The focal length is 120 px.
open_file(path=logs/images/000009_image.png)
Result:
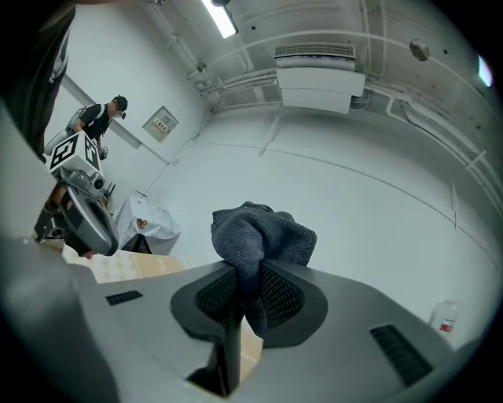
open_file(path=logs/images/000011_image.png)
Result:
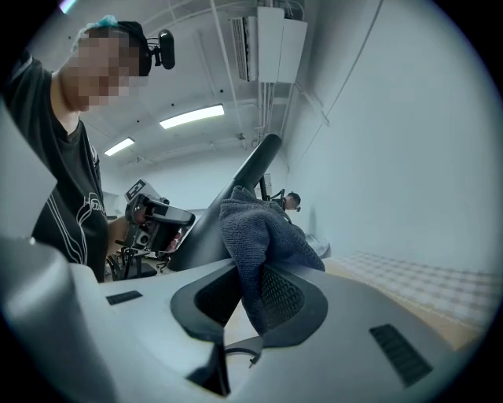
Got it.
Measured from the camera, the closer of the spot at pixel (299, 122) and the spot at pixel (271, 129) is the spot at pixel (299, 122).
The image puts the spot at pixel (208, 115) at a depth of 1713 millimetres.
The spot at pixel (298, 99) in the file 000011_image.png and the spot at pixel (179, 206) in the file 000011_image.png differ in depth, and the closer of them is the spot at pixel (298, 99) in the file 000011_image.png.
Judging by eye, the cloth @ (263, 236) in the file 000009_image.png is 99 millimetres from the camera.
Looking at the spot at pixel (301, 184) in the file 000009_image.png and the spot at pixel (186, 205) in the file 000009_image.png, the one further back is the spot at pixel (186, 205) in the file 000009_image.png.
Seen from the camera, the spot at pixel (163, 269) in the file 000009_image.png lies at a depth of 552 millimetres.
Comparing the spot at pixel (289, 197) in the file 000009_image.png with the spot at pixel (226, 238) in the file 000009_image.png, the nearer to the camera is the spot at pixel (226, 238) in the file 000009_image.png.
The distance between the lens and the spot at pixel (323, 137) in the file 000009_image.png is 1200 millimetres.
